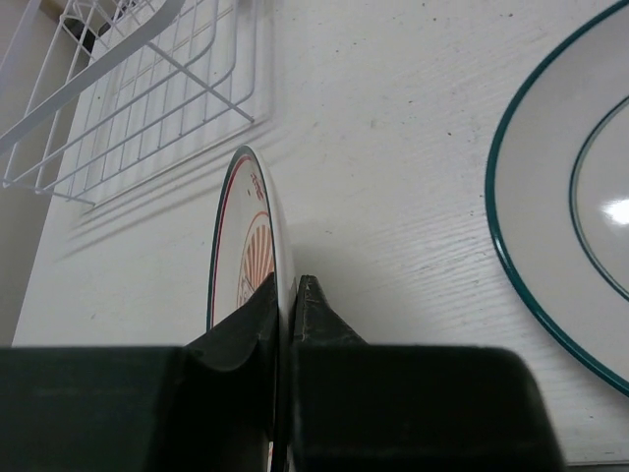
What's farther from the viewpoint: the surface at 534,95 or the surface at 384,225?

The surface at 384,225 is the more distant one.

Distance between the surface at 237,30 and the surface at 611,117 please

They're about 35.2 centimetres apart.

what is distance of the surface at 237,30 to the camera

Approximately 40.4 centimetres.

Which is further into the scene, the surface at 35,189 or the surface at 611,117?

The surface at 35,189 is farther.

